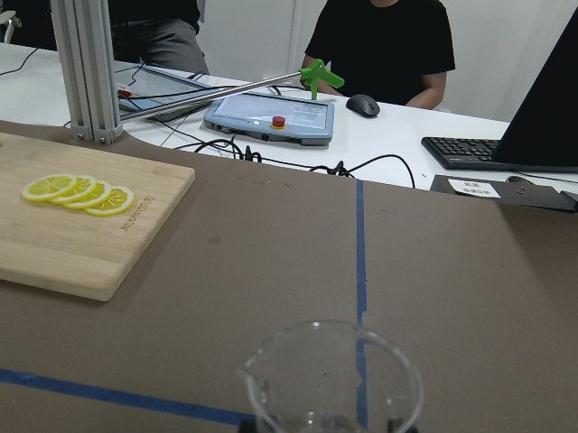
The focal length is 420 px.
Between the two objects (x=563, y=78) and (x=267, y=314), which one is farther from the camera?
(x=563, y=78)

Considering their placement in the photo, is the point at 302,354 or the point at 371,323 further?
the point at 371,323

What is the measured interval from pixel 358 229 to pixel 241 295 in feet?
0.621

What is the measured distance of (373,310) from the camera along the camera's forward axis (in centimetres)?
42.0

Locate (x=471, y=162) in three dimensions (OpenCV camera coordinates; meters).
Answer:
(0.409, -0.118, 0.939)

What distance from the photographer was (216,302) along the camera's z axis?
1.324 feet

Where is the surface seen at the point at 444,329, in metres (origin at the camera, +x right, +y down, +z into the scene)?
(0.152, 0.113, 0.411)

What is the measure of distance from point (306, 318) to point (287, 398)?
0.103 m

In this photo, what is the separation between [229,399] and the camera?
32.5cm

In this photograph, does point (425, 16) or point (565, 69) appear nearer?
point (565, 69)

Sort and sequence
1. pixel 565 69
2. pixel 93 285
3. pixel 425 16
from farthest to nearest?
pixel 425 16 → pixel 565 69 → pixel 93 285

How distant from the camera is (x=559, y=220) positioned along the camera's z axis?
0.609 m

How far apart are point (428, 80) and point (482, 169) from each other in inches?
27.44

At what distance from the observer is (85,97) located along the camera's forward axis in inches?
22.85

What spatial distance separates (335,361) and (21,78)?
1135 mm

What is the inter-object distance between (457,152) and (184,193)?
69.4 cm

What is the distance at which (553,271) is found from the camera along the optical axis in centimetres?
50.9

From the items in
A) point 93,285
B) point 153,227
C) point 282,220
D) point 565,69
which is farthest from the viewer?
point 565,69

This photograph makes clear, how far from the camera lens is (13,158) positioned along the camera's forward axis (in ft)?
1.748

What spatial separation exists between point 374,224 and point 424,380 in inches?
8.92

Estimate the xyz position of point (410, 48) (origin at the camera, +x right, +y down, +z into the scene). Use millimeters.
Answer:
(424, -589, 1472)

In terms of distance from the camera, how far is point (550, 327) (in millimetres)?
432

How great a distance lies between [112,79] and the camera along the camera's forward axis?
578mm
